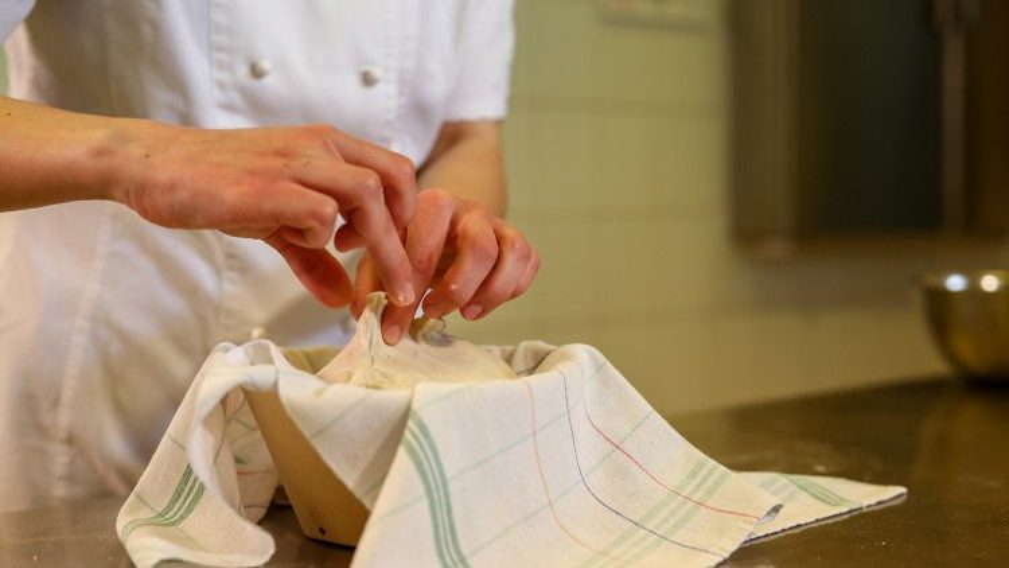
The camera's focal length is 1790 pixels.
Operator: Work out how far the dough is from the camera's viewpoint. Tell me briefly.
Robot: Estimated at 95.4 cm.
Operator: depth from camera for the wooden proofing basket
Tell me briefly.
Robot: The camera is 89.8 cm from the wooden proofing basket.
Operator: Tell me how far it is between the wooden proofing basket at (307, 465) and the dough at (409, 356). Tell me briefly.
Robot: Somewhere around 9.0 cm.
